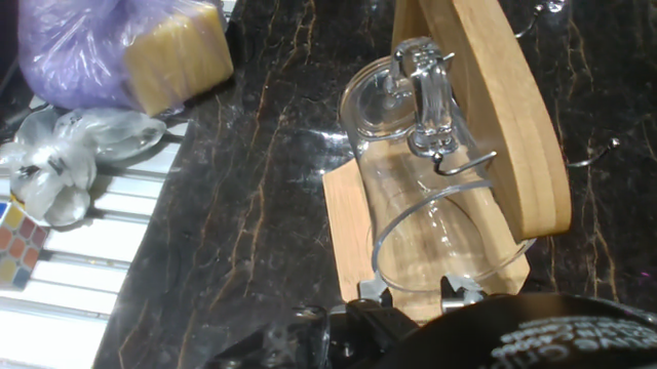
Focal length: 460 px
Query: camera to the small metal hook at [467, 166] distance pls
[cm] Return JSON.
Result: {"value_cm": 19.7}
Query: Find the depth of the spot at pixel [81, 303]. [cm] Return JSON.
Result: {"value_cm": 37.7}
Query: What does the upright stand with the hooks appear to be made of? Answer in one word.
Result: Wood
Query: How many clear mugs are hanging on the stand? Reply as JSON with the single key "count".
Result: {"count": 1}
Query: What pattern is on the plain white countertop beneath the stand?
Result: The countertop is dark, with brownish veins.
